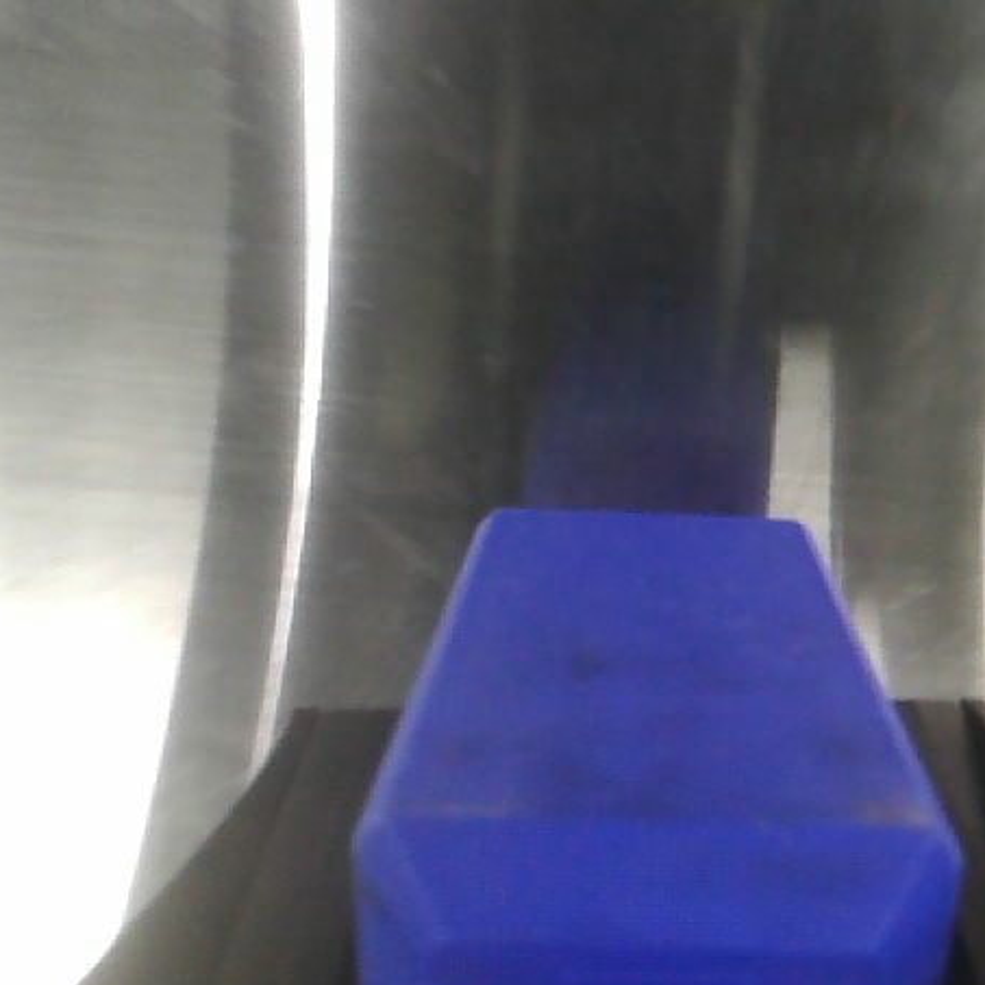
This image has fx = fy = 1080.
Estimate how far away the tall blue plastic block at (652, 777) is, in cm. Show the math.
Real size ~ 3.7 cm
Edge pixels: (379, 777), (925, 777)
Size in pixels = 925 - 379 = 546 px
Distance from the camera = focal length * real size / size in pixels = 1080 * 3.7 / 546 = 7.3 cm
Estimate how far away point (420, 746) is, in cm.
7.5
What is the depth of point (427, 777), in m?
0.072
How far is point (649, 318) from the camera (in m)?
0.157
